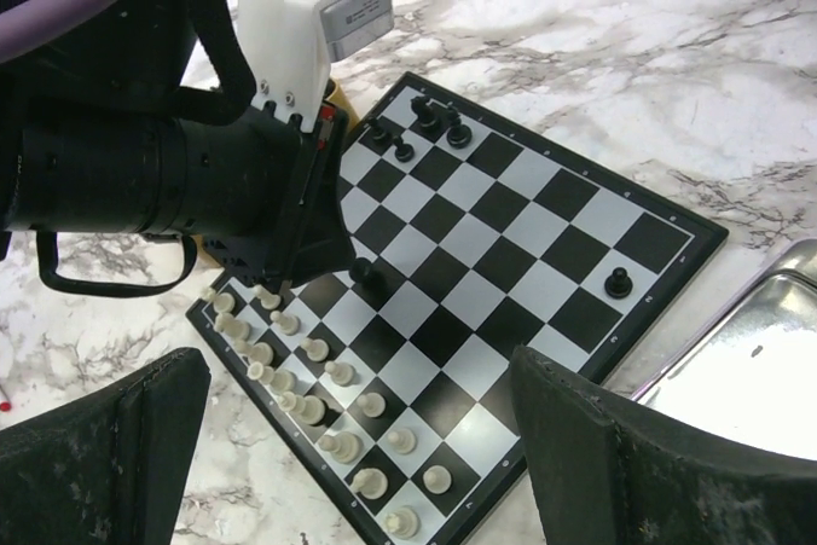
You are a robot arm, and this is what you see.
Q: Robot, how far are your fingertips from the board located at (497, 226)? Give it in centimetres. Leave out the unit.
A: 24.0
Q: Measure how far the silver tray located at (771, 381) is from the gripper's fingertips. Give it in centimetres. Leave out the unit.
A: 25.8
